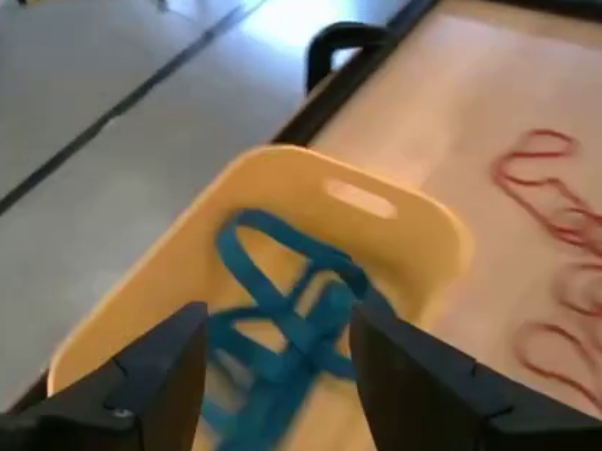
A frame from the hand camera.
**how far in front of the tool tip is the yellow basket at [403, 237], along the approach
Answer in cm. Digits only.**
16.2

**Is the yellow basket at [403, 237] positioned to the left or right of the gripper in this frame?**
right

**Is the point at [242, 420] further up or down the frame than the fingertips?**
down

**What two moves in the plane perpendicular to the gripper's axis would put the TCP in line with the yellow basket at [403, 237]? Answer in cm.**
right 8.5 and down 3.6

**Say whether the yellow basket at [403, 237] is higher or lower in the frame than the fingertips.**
higher

